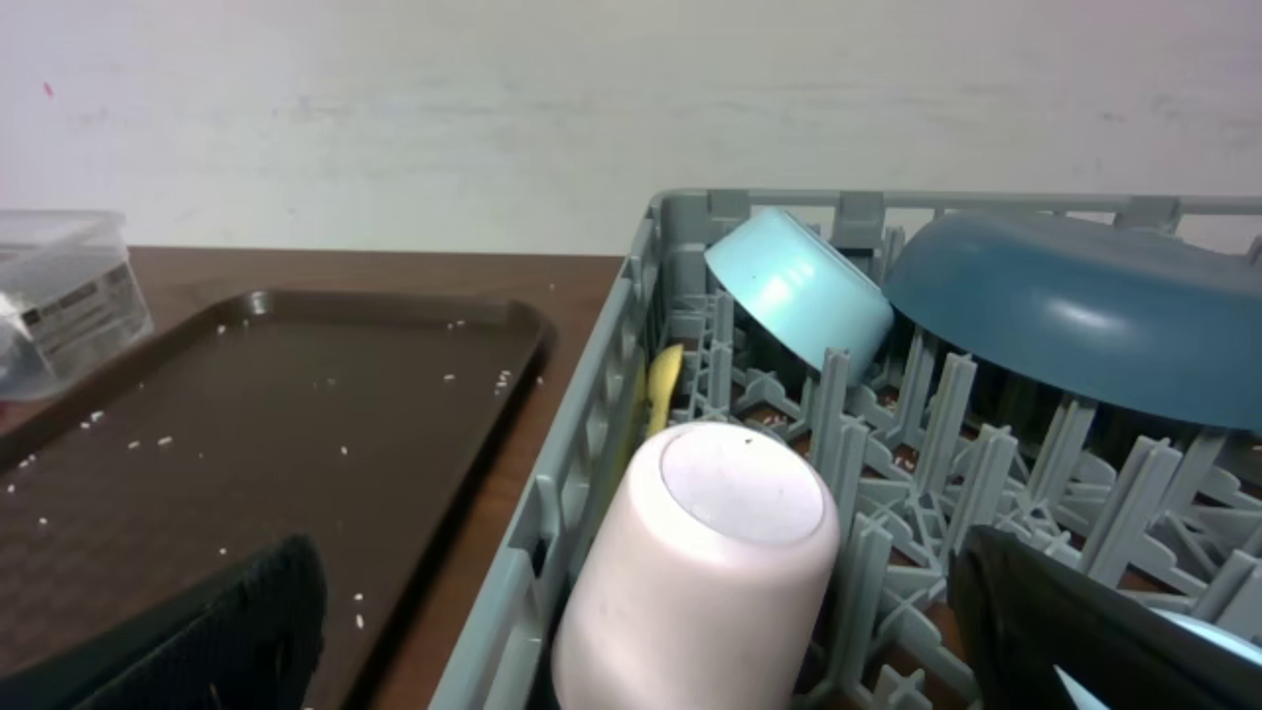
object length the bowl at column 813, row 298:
10 cm
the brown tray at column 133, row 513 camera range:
34 cm
